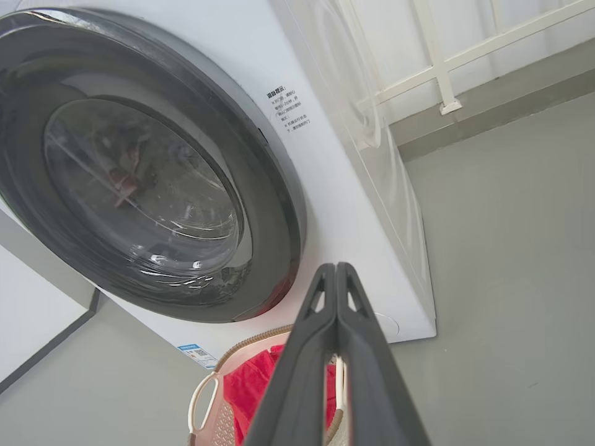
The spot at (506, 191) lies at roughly 26 in from the camera.
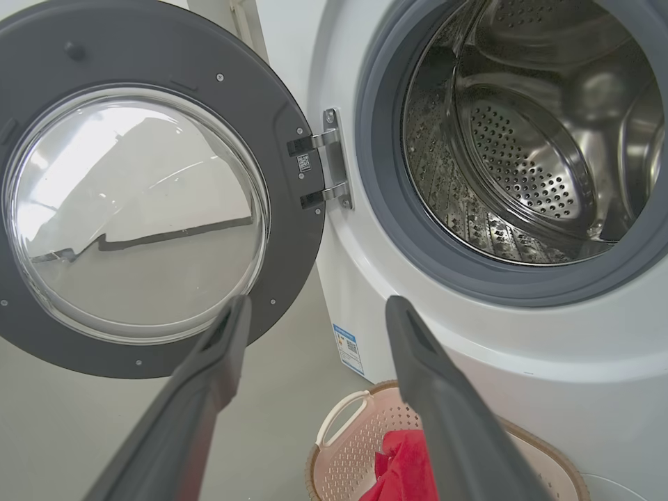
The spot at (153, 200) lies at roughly 14 in from the camera.
